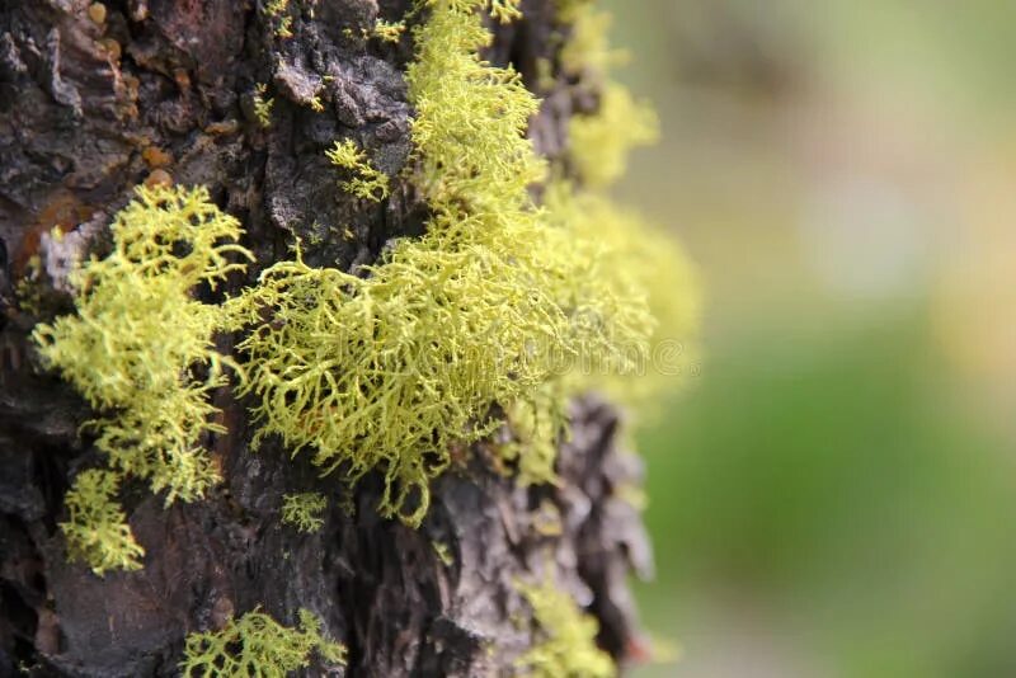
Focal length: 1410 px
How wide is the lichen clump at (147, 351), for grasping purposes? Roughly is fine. 4 cm
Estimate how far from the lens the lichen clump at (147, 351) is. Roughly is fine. 29 cm
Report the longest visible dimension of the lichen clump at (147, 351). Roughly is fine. 8 cm
